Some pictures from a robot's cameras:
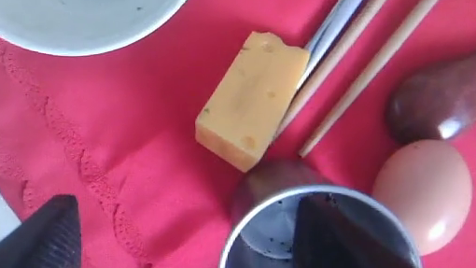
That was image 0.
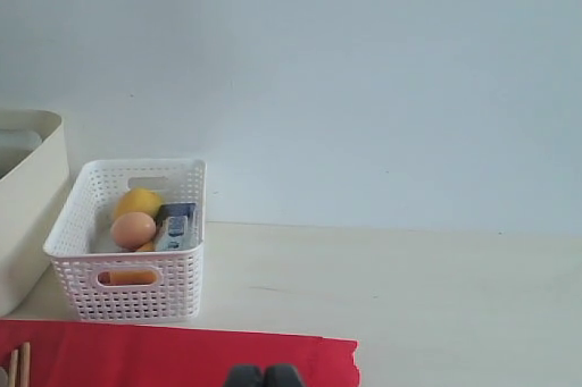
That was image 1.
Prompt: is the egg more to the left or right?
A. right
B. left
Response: B.

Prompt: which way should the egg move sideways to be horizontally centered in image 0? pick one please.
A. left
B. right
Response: A.

